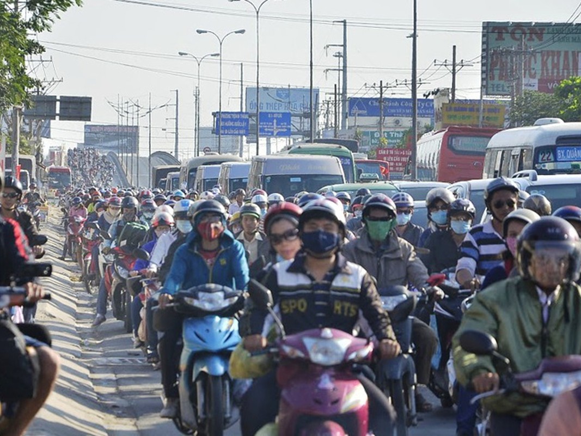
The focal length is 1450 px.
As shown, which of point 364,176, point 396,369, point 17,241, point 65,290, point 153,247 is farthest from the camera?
point 364,176

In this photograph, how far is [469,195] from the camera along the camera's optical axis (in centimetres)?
1735

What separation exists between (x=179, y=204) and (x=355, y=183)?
12.0 meters

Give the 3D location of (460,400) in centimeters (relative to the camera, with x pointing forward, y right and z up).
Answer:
(856, 100, -108)

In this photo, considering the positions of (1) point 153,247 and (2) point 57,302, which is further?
(2) point 57,302

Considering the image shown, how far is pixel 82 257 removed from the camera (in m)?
32.2

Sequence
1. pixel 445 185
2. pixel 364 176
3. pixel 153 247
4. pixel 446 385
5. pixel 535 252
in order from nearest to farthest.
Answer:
pixel 535 252 < pixel 446 385 < pixel 153 247 < pixel 445 185 < pixel 364 176

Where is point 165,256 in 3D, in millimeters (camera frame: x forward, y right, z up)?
(12755, -1098, -343)

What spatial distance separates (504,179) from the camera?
11.0 meters

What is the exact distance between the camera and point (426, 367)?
10065 millimetres

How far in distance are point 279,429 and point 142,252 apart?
6161 mm

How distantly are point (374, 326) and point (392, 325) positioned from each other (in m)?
2.04

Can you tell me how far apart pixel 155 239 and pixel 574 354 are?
449 inches

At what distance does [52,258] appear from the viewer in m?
39.6

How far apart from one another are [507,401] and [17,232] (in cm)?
286

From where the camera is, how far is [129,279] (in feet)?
49.5

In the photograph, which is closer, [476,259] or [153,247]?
[476,259]

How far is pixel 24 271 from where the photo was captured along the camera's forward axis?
7059mm

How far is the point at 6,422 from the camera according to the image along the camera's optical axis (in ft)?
23.7

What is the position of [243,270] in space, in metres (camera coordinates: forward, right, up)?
(10.12, -0.33, -0.37)

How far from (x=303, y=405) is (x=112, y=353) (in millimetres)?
11444

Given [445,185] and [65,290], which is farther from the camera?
[65,290]

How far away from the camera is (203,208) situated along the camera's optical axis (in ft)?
33.1
